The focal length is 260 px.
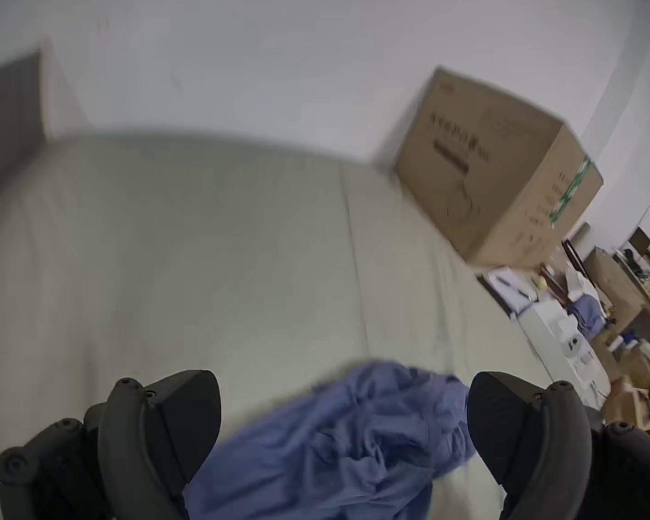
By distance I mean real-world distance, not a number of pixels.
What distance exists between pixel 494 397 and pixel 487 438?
1.6 cm

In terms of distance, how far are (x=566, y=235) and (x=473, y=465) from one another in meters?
0.980

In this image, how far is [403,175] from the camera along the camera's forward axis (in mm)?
1019

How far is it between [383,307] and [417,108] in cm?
88.8

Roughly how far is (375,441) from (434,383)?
0.133 m

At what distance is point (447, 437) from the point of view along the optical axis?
290mm

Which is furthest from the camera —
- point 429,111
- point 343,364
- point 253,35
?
point 429,111

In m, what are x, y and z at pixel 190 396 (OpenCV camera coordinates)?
(-0.047, 0.047, 0.074)

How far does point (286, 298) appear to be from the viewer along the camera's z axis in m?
0.424

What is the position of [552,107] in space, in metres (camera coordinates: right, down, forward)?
(1.300, -0.886, 0.923)

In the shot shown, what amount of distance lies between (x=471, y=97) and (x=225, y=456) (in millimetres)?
1064

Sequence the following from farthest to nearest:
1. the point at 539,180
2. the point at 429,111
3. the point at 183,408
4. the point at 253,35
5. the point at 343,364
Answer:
the point at 429,111
the point at 253,35
the point at 539,180
the point at 343,364
the point at 183,408

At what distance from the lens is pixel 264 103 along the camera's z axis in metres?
0.797

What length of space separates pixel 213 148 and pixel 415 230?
26.75 inches

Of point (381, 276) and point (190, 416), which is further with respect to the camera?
point (381, 276)

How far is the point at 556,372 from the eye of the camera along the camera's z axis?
1.433 feet

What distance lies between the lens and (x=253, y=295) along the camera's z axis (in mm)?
408

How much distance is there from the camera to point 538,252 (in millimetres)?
770

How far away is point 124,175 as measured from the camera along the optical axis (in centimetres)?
51.5

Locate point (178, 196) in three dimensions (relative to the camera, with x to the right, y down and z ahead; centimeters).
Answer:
(-33.4, -14.1, 52.3)

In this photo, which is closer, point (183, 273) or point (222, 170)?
point (183, 273)

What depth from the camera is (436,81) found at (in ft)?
2.643

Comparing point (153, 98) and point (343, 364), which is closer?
point (343, 364)
